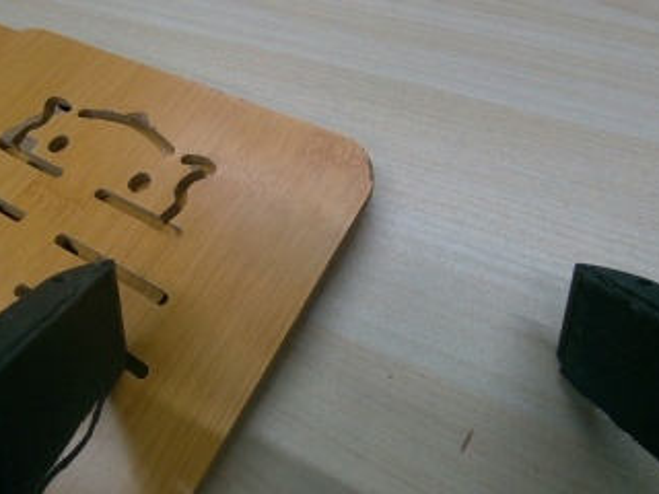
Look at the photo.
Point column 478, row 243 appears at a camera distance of 0.114 meters.
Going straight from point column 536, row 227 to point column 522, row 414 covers 0.046 meters.
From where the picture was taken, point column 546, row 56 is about 0.142 meters away.
